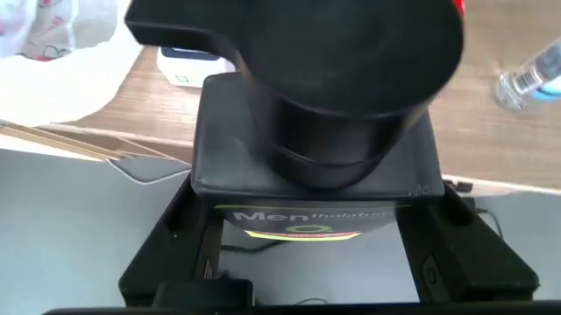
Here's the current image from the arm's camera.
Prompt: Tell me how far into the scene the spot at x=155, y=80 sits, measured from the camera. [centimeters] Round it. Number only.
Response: 43

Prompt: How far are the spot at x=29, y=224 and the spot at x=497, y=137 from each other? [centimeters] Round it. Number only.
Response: 148

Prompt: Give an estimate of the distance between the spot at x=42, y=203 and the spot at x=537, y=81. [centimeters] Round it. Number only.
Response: 148

